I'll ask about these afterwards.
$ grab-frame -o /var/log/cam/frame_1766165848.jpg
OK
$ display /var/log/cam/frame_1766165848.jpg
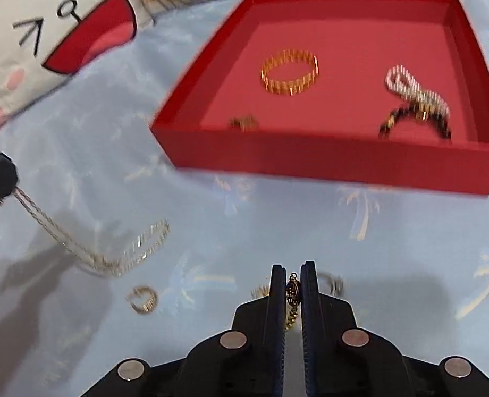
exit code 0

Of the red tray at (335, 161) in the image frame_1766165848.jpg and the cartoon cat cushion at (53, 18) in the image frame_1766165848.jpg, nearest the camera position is the red tray.
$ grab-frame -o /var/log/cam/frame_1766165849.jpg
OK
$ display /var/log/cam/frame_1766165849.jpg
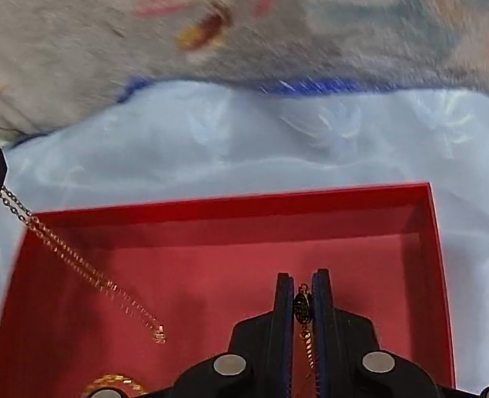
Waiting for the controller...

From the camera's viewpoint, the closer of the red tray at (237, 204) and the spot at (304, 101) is the red tray at (237, 204).
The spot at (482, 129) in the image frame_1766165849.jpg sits 7.2 inches from the camera.
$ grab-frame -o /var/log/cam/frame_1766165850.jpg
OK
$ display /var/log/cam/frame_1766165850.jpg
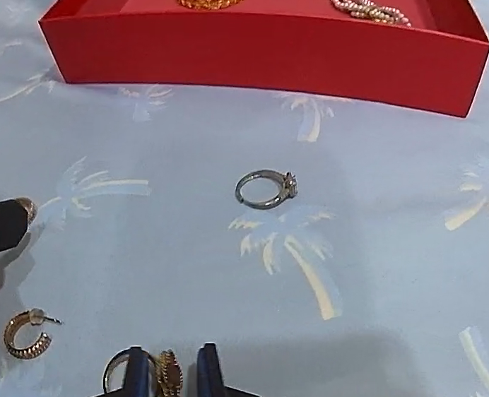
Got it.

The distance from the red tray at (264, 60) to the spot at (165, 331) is 5.7 inches.
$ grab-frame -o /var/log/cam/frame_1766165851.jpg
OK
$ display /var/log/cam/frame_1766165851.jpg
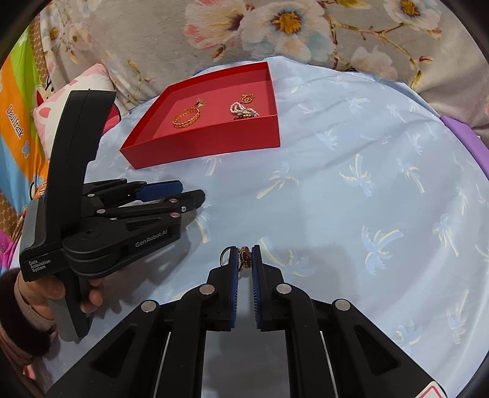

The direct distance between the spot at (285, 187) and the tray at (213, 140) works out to 4.4 inches.
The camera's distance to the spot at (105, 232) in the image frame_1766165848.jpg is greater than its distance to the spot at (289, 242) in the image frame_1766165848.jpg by 1.7 inches.
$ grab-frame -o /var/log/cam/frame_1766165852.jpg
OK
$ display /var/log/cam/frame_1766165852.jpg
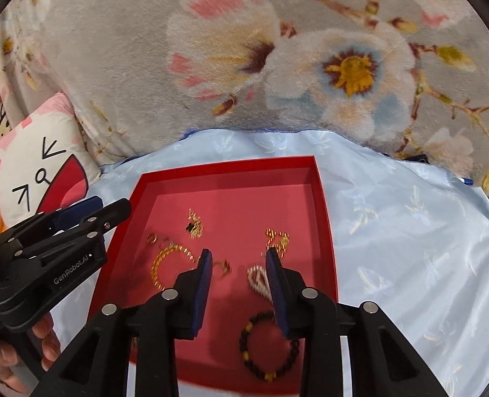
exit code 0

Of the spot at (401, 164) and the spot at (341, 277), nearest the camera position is the spot at (341, 277).
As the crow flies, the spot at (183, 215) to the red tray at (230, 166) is 3.7 inches.
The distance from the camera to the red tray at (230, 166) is 10.0 inches.
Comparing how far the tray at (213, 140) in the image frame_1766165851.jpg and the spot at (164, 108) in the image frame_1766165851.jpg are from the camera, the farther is the spot at (164, 108) in the image frame_1766165851.jpg.
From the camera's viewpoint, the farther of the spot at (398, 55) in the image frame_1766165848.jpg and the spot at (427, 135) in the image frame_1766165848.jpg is the spot at (398, 55) in the image frame_1766165848.jpg.
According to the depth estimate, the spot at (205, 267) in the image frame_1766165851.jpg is 5.8 inches from the camera.
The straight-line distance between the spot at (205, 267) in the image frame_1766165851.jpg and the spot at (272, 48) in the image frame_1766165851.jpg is 18.8 inches.
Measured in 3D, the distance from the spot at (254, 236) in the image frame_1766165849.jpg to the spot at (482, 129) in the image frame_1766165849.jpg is 5.4 inches.
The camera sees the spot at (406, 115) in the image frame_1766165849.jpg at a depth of 8.1 inches.
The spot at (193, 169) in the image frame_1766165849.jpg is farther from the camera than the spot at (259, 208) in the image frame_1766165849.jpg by 3.2 inches.
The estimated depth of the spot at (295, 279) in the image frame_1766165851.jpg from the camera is 5.1 inches.
